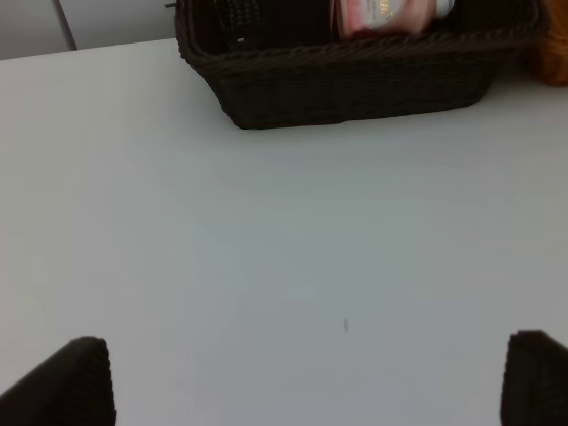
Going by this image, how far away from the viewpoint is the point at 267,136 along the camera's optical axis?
462 millimetres

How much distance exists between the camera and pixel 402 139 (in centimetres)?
45.6

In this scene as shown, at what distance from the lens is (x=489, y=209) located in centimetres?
41.1

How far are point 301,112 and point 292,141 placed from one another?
0.022 metres

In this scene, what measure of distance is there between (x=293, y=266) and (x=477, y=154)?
0.164 m

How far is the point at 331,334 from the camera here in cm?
35.5

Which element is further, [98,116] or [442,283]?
[98,116]

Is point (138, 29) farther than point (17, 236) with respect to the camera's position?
Yes

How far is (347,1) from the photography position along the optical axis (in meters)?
0.482

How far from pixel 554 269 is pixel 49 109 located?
385mm

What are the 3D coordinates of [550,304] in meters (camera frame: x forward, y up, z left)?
(0.365, -0.053, -0.156)

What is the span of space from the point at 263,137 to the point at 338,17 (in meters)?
0.117

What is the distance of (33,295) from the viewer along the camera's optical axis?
1.233ft

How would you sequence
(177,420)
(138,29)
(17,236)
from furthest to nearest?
(138,29) > (17,236) > (177,420)

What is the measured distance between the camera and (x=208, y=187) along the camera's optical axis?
0.429 metres

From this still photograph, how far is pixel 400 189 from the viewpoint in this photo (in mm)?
424

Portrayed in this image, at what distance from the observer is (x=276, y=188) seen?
16.82 inches

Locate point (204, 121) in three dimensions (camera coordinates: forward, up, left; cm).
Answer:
(47.4, 7.0, 6.2)

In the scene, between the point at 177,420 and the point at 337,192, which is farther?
the point at 337,192

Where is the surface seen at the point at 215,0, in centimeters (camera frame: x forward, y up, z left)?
(50.3, 17.4, 5.6)

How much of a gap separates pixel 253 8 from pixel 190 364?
314mm

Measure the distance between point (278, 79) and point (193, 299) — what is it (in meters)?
0.157

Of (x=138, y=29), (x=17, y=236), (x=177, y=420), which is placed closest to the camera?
(x=177, y=420)
